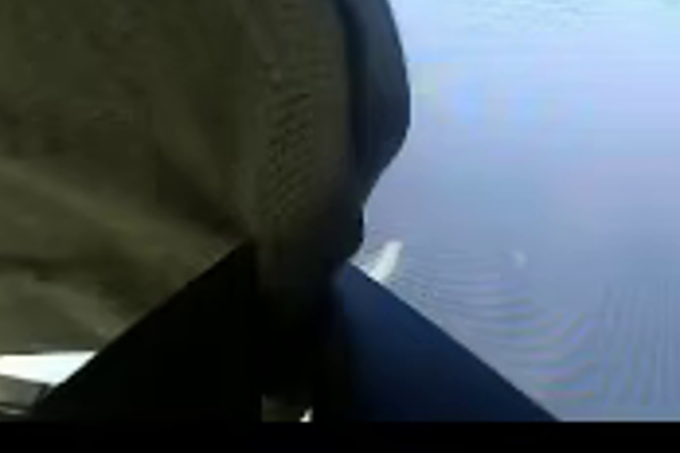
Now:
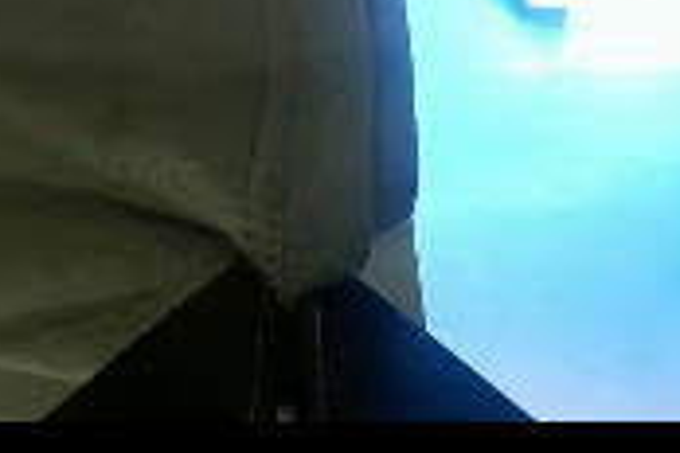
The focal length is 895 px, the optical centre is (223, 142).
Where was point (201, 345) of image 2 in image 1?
on the gripper
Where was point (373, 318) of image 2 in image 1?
on the gripper
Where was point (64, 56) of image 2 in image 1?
out of view
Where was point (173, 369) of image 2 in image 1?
on the gripper
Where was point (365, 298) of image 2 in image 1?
on the gripper
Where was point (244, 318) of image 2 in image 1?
on the gripper
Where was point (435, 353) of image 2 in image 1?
on the gripper
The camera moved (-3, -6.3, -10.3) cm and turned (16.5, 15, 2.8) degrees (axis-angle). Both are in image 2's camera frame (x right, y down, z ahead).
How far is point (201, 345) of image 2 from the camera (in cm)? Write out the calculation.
In image 1: it moves with the camera, so can't triangulate
Depth ≈ 11.8 cm
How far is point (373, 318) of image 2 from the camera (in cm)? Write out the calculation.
In image 1: it moves with the camera, so can't triangulate
Depth ≈ 12.8 cm
